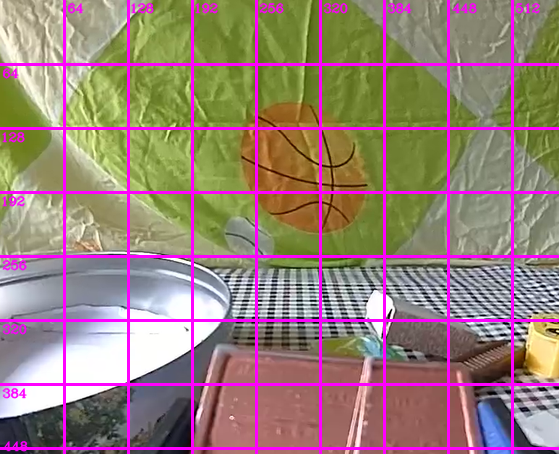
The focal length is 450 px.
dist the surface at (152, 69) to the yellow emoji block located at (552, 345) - 49.4 cm.
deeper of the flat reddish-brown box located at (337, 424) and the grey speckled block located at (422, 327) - The grey speckled block.
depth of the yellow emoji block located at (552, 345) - 26.3 cm.
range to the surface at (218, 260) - 56.2 cm.
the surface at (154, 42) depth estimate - 48.0 cm.
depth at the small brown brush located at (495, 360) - 27.5 cm.
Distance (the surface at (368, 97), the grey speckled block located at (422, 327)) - 32.2 cm.
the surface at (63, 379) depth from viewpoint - 26.4 cm.
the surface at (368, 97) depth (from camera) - 51.4 cm.
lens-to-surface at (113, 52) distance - 47.9 cm.
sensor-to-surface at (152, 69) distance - 48.9 cm.
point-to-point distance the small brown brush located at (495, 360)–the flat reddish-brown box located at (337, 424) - 22.9 cm.
